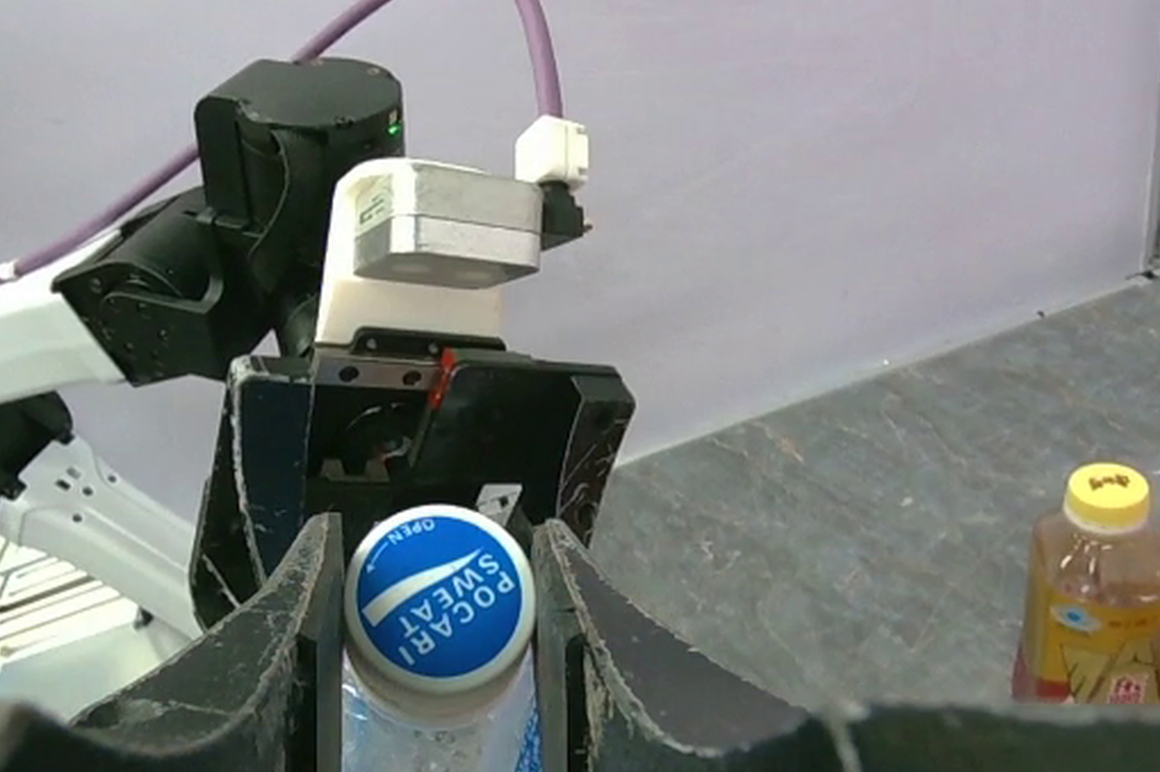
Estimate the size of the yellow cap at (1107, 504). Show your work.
Actual span ≈ 3.1 cm
Opposite edges: (1107, 463), (1107, 531)
Span in pixels = 531 - 463 = 68 px
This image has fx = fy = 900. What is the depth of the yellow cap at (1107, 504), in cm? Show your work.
Depth = focal length × actual span / span in pixels = 900 × 3.1 / 68 = 41.0 cm
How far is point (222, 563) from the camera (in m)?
0.28
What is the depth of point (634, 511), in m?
0.76
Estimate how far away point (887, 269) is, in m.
0.80
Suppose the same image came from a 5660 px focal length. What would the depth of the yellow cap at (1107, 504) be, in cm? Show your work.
Depth = focal length × actual span / span in pixels = 5660 × 3.1 / 68 = 258.0 cm
